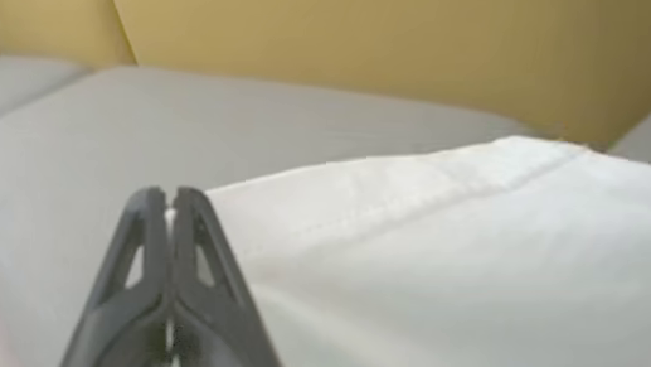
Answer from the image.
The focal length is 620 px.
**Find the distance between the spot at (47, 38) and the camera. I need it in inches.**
It's 71.5 inches away.

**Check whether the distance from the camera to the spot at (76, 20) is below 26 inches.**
No

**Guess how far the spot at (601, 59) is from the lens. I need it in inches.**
29.7 inches.

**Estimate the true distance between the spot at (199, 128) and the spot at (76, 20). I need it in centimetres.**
Approximately 93.2 centimetres.

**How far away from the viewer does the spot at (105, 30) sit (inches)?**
Looks like 59.4 inches.

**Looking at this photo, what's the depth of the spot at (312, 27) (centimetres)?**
About 99.7 centimetres.

